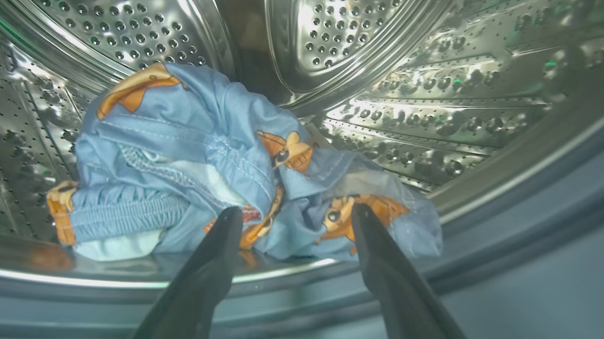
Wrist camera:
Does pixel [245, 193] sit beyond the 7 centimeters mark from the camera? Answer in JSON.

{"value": true}

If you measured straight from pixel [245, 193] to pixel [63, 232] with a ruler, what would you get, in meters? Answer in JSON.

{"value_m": 0.088}

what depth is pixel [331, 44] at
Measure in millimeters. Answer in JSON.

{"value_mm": 339}

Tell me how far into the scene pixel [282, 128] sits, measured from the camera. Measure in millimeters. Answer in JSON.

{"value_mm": 153}

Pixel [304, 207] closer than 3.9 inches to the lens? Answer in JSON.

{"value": false}

